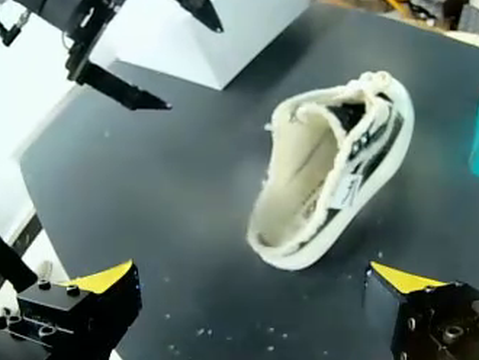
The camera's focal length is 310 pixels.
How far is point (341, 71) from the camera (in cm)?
44.2
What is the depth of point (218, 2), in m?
0.41
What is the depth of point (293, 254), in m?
0.27
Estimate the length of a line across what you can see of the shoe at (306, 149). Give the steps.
True size ≈ 12.5 cm
Edge pixels: (272, 119), (366, 201)
Size in pixels = √((366 − 272)² + (201 − 119)²) = 125 px
